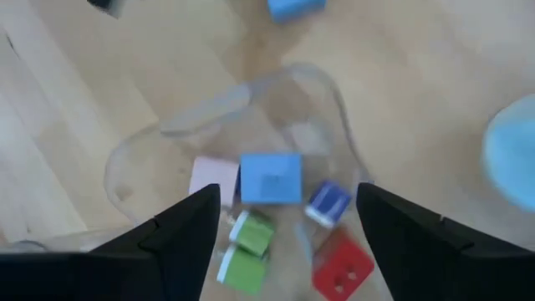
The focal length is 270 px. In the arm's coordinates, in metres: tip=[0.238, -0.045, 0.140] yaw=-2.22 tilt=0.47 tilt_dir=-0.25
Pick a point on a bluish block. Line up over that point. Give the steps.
Bluish block: pixel (331, 197)
Spot straight below the gripper: (308, 179)
Gap right in the picture ≈ 0.020 m
Gap up in the picture ≈ -0.015 m
Picture right, in the arm's axes = (cos(yaw), sin(yaw)) = (cos(-2.22), sin(-2.22)) = (-0.605, -0.797)
Picture up, in the arm's axes = (-sin(yaw), cos(yaw)) = (0.797, -0.605)
Move = gap right · picture right + gap up · picture up = 0.020 · (-0.605, -0.797) + (-0.015) · (0.797, -0.605) = (-0.024, -0.007) m
Goal = tip + move = (0.238, -0.045) + (-0.024, -0.007) = (0.214, -0.052) m
Distance to move = √((-0.024)² + (-0.007)²) = 0.025 m
Lined up to begin with (within 0.02 m)? 0.025 ≥ 0.02, so no
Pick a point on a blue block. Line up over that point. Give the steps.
Blue block: pixel (270, 170)
Spot straight below the gripper: (308, 179)
Gap right in the picture ≈ -0.032 m
Gap up in the picture ≈ 0.008 m
Picture right, in the arm's axes = (cos(yaw), sin(yaw)) = (cos(-2.22), sin(-2.22)) = (-0.605, -0.797)
Picture up, in the arm's axes = (-sin(yaw), cos(yaw)) = (0.797, -0.605)
Move = gap right · picture right + gap up · picture up = -0.032 · (-0.605, -0.797) + 0.008 · (0.797, -0.605) = (0.026, 0.021) m
Goal = tip + move = (0.238, -0.045) + (0.026, 0.021) = (0.264, -0.024) m
Distance to move = √(0.026² + 0.021²) = 0.033 m
Lined up to begin with (within 0.02 m)? 0.033 ≥ 0.02, so no
